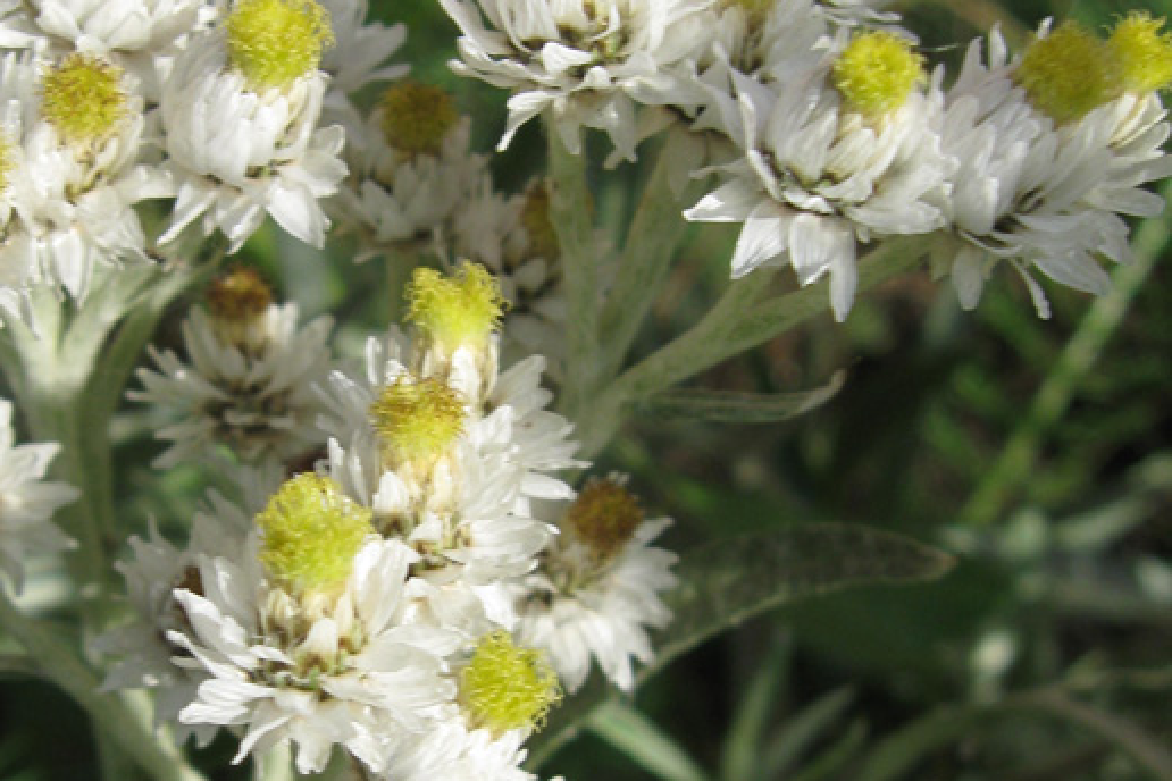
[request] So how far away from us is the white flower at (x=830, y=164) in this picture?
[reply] Roughly 8.5 cm
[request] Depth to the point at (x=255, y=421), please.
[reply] Roughly 9.5 cm
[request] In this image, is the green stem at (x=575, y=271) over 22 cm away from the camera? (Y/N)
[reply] N
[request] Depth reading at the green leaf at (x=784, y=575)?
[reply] Roughly 9.9 cm
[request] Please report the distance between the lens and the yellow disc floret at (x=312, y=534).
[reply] Roughly 8.1 cm
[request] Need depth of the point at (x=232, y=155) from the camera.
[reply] Roughly 8.8 cm
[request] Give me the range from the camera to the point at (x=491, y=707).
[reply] Roughly 8.5 cm
